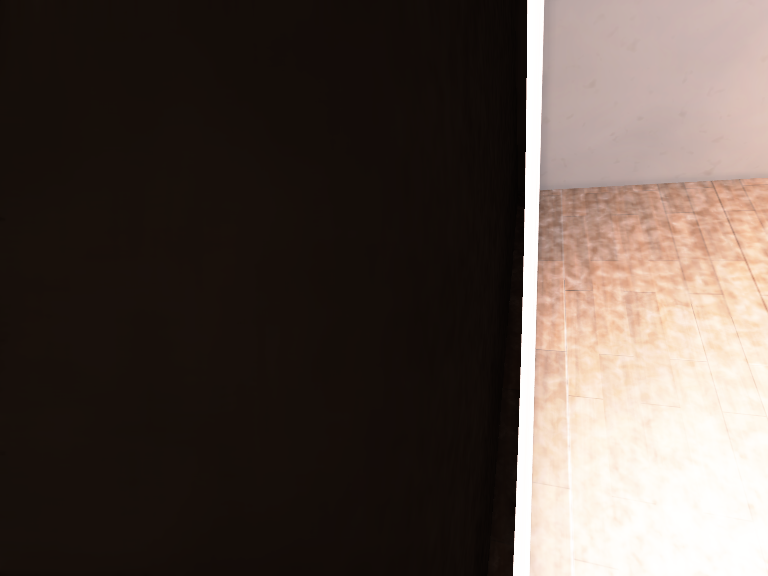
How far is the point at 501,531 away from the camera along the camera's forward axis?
43.00 inches

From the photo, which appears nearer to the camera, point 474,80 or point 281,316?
point 281,316

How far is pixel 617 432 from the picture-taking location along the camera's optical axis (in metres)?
1.188

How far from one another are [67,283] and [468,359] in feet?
2.009

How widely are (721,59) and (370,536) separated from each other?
1.965 m

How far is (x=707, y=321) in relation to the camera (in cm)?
135.0

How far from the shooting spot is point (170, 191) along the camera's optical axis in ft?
0.390

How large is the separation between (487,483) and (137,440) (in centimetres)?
102.4

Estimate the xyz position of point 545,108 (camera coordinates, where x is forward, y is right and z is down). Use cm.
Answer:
(173.8, 68.7, -76.3)

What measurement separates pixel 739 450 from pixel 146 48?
1.487 m

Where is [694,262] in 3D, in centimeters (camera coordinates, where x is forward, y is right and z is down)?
(151.9, 115.5, -9.5)

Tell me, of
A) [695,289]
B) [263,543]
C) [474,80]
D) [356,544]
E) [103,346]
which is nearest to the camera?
[103,346]

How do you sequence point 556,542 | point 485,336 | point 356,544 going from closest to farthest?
point 356,544
point 485,336
point 556,542

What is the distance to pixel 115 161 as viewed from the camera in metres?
0.103

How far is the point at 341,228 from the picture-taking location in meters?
0.223

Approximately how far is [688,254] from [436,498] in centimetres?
158.8

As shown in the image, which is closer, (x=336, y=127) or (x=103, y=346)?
(x=103, y=346)

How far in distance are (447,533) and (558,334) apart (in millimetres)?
1083

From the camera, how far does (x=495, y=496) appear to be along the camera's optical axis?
3.782 feet

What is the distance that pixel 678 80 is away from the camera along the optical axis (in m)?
1.542

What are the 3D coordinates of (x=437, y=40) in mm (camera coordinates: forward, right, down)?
(415, 54, -251)

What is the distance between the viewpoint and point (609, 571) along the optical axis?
98.3 cm
